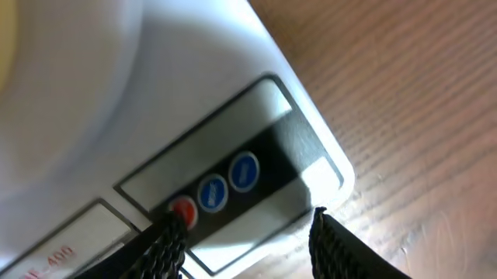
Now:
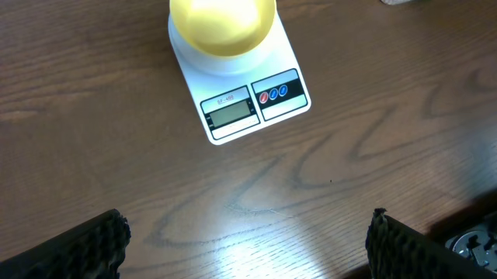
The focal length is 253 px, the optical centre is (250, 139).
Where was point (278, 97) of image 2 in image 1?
[233, 198]
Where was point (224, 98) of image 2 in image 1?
[41, 264]
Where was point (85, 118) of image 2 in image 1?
out of view
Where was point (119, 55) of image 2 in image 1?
out of view
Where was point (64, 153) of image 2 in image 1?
out of view
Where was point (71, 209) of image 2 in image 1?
out of view
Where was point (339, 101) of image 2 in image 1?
[439, 122]
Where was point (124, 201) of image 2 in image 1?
out of view
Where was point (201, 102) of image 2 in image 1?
out of view
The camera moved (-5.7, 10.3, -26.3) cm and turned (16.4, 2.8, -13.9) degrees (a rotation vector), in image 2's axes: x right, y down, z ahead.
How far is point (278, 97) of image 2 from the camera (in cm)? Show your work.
Match in image 1: (233, 198)
Lens distortion: small
Corrected for the turn = (233, 198) rotated by (-16.4, -2.8, 13.9) degrees = (193, 274)
Shift in y = 274 - 97 = 177 px
Pixels from centre = 274 - 139 = 135 px
Depth = (focal length * move down - pixels from centre * move ahead) / shift = (253 * 10.3 - 135 * (-26.3)) / 177 = (2605.9 - (-3550.5)) / 177 = 6156.4 / 177 = 34.8 cm
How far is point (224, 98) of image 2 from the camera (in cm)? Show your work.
Match in image 1: (41, 264)
Lens distortion: small
Corrected for the turn = (41, 264) rotated by (-16.4, -2.8, 13.9) degrees = (-63, 306)
Shift in x = -63 - 224 = -287 px
Pixels from centre = -63 - 250 = -313 px
Depth = (focal length * move right - pixels from centre * move ahead) / shift = (253 * (-5.7) - (-313) * (-26.3)) / (-287) = (-1442.1 - 8231.9) / (-287) = -9674 / (-287) = 33.7 cm
